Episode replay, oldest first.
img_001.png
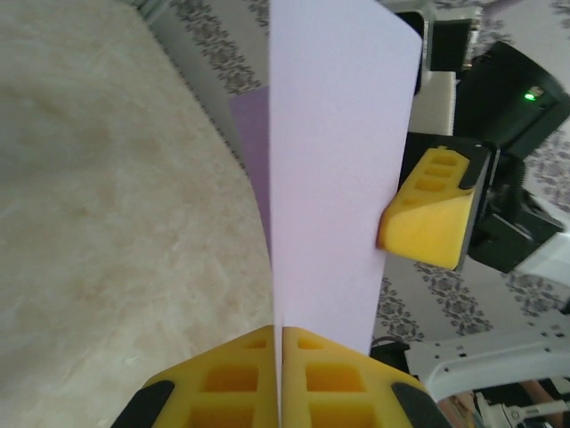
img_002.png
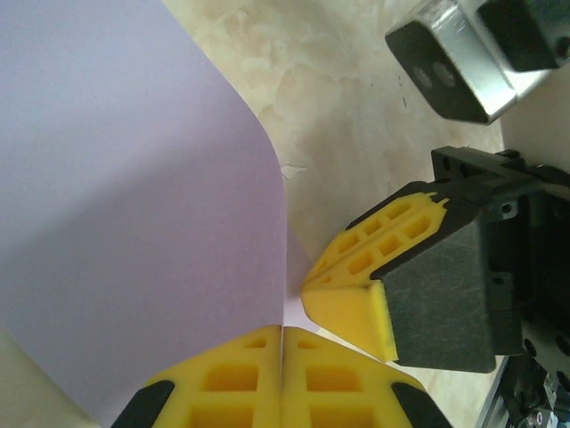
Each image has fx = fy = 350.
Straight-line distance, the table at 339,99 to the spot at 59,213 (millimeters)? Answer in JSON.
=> {"result_mm": 143}
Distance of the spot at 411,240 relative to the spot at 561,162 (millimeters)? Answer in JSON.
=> {"result_mm": 57}
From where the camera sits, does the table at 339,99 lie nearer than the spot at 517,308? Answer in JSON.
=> {"result": false}
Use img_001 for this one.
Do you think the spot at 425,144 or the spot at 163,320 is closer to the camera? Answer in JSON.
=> {"result": "spot at 425,144"}
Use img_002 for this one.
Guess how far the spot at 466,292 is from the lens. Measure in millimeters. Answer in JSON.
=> {"result_mm": 111}
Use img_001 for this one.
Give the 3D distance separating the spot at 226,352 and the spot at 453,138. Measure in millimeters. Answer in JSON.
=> {"result_mm": 161}
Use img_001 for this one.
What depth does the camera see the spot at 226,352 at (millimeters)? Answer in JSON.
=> {"result_mm": 76}
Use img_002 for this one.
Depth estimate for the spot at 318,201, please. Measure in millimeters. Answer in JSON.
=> {"result_mm": 170}
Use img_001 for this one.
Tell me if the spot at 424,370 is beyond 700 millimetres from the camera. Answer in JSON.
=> {"result": false}
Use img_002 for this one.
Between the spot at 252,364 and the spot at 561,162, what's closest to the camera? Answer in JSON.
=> {"result": "spot at 252,364"}
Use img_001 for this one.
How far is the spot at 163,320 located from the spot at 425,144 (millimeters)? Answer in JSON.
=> {"result_mm": 306}
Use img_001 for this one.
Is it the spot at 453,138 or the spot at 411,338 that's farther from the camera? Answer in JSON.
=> {"result": "spot at 411,338"}
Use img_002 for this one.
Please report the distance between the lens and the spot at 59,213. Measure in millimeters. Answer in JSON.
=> {"result_mm": 104}
